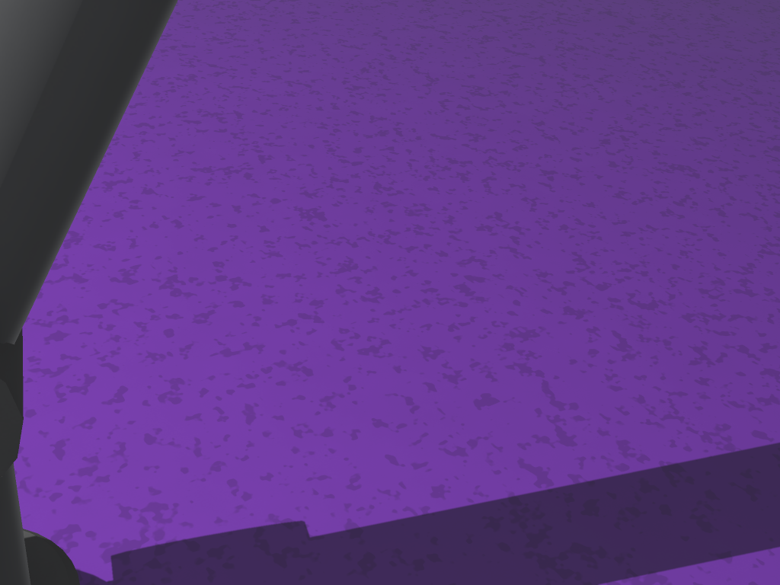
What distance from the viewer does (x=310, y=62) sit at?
39.33 inches

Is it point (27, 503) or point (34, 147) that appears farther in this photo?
point (27, 503)

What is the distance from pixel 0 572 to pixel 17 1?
0.200 meters

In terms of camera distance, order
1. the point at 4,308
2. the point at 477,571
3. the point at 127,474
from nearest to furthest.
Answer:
the point at 4,308 → the point at 477,571 → the point at 127,474

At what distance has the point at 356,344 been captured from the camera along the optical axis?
0.595 meters

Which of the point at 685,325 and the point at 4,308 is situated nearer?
the point at 4,308

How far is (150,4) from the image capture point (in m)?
0.260

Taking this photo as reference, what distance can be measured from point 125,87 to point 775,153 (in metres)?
0.761

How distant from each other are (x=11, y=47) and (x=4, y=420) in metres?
0.109

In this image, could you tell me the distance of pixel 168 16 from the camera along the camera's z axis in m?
0.274

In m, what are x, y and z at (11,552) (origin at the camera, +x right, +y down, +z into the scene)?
(-0.132, 0.090, 0.352)

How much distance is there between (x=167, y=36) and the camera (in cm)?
102.6

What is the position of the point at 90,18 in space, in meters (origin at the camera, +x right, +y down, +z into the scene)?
(-0.075, -0.068, 0.253)

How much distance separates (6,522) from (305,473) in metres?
0.178

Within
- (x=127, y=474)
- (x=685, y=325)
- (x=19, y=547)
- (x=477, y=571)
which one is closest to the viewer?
(x=19, y=547)

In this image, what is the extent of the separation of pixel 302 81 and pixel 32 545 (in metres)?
0.633

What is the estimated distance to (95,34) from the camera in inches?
10.06

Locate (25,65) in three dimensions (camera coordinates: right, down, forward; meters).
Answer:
(-0.092, -0.057, 0.255)

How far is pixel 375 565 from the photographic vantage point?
17.76 inches

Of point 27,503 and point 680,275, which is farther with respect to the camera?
point 680,275

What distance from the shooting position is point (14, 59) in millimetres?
254

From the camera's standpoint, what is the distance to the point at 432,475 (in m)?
0.505
